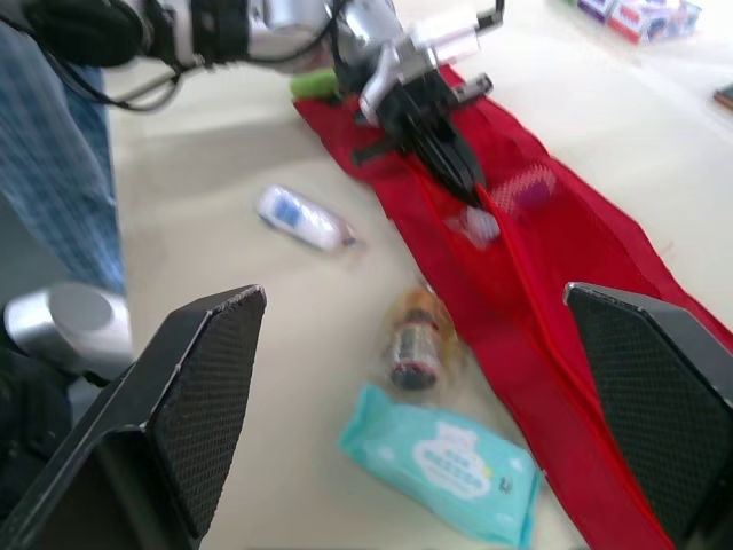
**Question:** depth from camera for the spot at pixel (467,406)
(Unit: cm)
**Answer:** 25.9 cm

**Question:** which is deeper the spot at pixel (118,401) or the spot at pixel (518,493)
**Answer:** the spot at pixel (518,493)

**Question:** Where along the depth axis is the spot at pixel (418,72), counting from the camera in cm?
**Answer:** 30.0 cm

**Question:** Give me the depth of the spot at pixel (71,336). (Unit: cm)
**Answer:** 41.2 cm

